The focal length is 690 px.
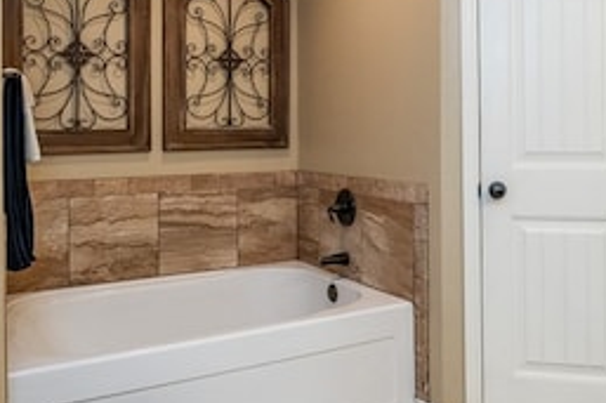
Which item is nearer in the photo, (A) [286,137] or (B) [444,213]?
(B) [444,213]

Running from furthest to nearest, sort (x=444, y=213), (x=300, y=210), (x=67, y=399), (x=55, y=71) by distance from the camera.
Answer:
(x=300, y=210) → (x=55, y=71) → (x=444, y=213) → (x=67, y=399)

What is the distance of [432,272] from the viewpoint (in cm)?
276

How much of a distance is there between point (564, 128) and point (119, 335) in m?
2.10

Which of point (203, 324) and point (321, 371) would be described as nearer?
point (321, 371)

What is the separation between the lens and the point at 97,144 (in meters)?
3.26

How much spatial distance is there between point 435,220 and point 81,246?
5.34ft

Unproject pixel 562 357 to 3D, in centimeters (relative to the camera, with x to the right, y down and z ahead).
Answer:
(98, 58, 260)

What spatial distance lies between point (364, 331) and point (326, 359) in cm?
19

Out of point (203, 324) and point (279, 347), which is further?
point (203, 324)

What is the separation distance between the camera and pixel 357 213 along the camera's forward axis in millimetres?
3225

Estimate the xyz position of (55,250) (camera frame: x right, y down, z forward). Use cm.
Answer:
(-109, 20, 323)

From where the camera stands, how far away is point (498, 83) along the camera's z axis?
2546mm

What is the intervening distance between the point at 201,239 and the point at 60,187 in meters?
0.72

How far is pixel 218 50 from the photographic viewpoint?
3513 mm

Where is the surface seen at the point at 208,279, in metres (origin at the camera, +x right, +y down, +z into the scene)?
(-0.45, 0.36, 3.46)

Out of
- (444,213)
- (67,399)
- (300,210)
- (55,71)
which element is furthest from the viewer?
(300,210)

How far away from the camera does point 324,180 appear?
3.50 metres

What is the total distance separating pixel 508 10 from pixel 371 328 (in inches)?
53.0

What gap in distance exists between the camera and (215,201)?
140 inches

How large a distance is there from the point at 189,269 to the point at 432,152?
1.44 metres

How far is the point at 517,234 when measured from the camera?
2605 millimetres

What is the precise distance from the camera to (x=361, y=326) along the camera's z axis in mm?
2776
